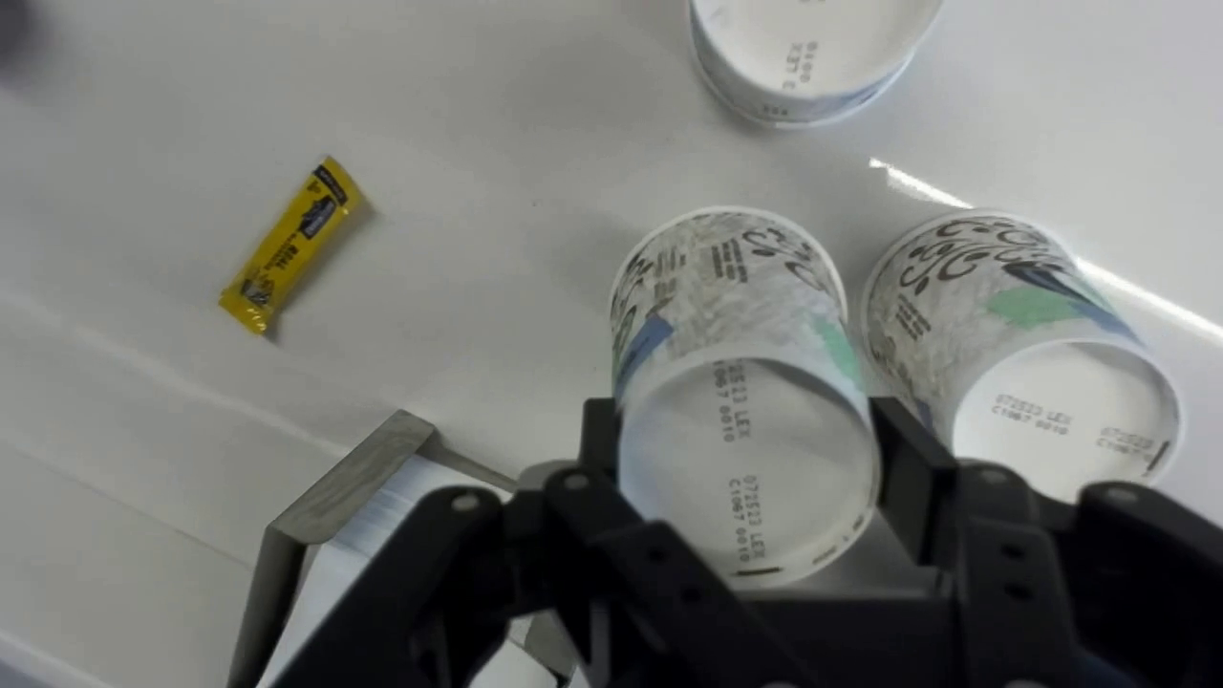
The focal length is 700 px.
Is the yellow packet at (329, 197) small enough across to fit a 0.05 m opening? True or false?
True.

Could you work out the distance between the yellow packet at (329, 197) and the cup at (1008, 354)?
About 29.6 cm.

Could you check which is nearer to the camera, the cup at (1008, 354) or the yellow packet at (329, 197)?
The cup.

